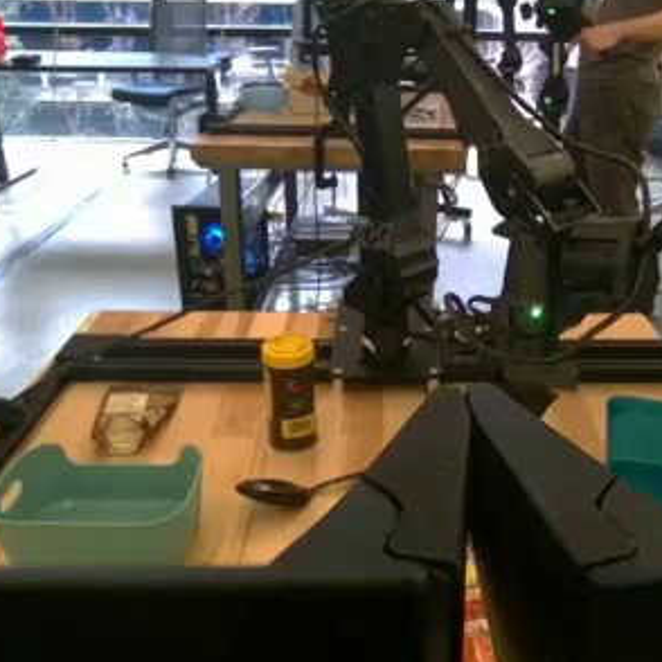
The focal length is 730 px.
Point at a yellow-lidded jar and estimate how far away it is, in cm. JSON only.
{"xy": [289, 352], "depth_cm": 68.6}
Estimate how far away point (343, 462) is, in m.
0.70
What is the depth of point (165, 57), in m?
4.03
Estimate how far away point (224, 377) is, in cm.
83.5
